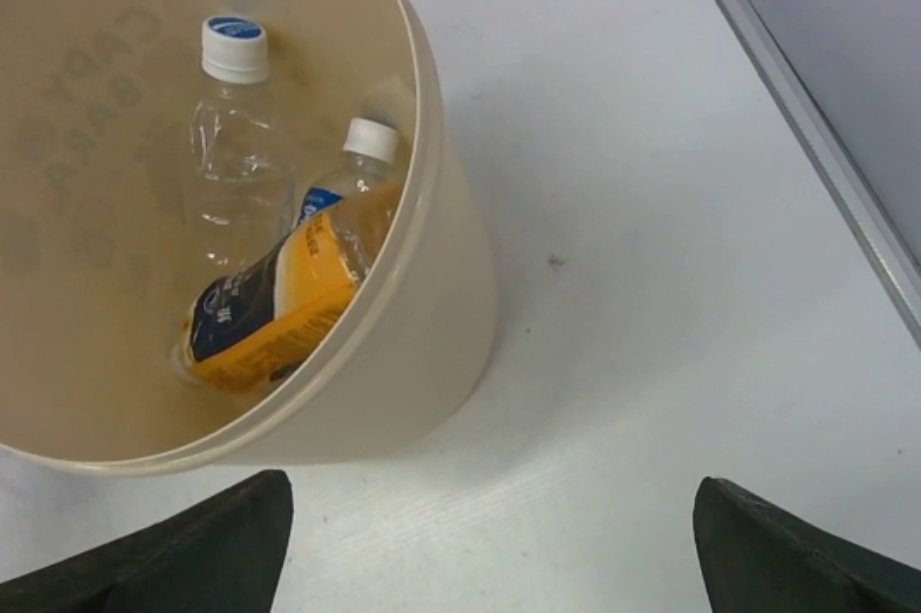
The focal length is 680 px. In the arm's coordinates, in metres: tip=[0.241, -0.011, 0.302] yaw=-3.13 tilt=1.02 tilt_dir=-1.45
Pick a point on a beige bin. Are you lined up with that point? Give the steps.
Beige bin: at (76, 82)
Spot straight below the gripper: (574, 498)
Offset right in the picture ≈ -0.228 m
Offset up in the picture ≈ 0.196 m
Picture right, in the arm's axes = (cos(yaw), sin(yaw)) = (cos(-3.13), sin(-3.13)) = (-1.000, -0.012)
Picture up, in the arm's axes = (-sin(yaw), cos(yaw)) = (0.012, -1.000)
Move = offset right × picture right + offset up × picture up = -0.228 × (-1.000, -0.012) + 0.196 × (0.012, -1.000) = (0.230, -0.193) m
New position = tip + move = (0.241, -0.011) + (0.230, -0.193) = (0.471, -0.204) m
Distance to move = √(0.230² + (-0.193)²) = 0.300 m
Lined up (within 0.02 m)? 0.300 ≥ 0.02, so no
